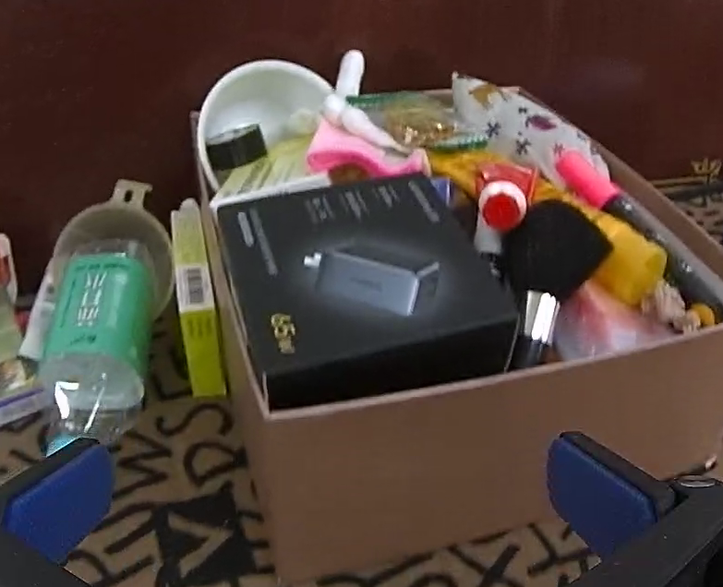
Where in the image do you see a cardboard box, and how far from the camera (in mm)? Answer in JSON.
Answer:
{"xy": [490, 444], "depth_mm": 280}

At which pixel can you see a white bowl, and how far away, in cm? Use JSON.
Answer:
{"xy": [250, 104], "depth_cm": 44.1}

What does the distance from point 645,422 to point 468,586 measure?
115 mm

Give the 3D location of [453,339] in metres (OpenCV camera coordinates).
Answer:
(0.034, 0.017, 0.254)

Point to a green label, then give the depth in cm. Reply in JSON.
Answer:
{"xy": [96, 316], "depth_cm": 36.6}

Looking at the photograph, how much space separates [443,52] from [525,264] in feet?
0.85

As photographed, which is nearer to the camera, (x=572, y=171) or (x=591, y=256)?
(x=591, y=256)

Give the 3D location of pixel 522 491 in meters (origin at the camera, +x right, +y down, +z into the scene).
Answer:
(0.077, 0.094, 0.313)

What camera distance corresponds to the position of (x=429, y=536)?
31.4 centimetres

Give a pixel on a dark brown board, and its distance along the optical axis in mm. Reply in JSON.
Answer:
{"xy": [627, 39], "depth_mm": 544}

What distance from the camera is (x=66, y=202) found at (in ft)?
1.55

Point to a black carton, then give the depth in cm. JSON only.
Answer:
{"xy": [361, 278], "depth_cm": 26.9}

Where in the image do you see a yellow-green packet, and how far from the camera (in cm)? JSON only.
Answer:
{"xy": [198, 298], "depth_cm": 37.5}

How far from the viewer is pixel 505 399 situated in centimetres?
26.5

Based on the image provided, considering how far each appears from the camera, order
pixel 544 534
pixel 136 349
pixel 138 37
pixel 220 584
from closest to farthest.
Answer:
pixel 220 584
pixel 544 534
pixel 136 349
pixel 138 37

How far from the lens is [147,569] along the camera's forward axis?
0.31m

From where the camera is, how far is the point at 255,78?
0.43 metres

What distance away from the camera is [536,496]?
321 millimetres

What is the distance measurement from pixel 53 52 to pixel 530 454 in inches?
15.22

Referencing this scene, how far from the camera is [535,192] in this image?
0.36 m

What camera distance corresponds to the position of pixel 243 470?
1.187 feet

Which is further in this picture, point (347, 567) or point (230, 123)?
point (230, 123)

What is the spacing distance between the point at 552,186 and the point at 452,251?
0.428 ft
